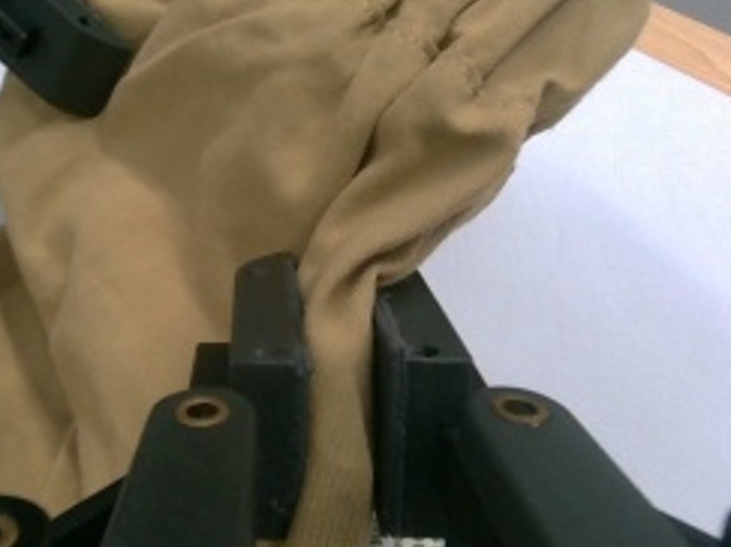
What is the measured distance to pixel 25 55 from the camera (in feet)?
0.40

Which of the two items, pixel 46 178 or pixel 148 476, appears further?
pixel 46 178

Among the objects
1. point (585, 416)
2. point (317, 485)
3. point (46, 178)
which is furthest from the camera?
point (585, 416)

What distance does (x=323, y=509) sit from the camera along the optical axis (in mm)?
78

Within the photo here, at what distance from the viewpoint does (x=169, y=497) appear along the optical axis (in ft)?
0.18

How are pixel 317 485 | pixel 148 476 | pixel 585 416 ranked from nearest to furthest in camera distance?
pixel 148 476
pixel 317 485
pixel 585 416

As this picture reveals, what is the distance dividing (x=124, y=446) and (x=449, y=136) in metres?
0.06

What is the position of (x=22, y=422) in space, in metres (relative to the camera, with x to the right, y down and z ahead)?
(-0.082, 0.036, 0.147)

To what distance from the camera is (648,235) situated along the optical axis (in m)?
0.25

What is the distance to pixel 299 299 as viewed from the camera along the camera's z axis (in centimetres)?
8.8

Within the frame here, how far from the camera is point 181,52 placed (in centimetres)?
10.4

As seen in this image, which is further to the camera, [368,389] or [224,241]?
[224,241]

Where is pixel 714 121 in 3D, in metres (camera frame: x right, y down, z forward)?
(0.146, -0.065, 0.304)

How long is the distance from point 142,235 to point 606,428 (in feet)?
0.46

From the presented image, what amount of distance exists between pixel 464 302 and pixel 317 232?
0.13 metres

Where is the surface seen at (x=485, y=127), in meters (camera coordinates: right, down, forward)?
(0.015, -0.019, 0.088)

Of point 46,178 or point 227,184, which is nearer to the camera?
point 227,184

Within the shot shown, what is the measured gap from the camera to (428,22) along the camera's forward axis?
93mm

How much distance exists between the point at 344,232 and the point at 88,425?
0.180ft

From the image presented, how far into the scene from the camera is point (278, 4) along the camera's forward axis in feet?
0.33

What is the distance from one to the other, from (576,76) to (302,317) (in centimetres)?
5.1

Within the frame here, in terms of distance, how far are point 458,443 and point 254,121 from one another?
0.176 ft

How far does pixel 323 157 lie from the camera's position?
0.307 ft
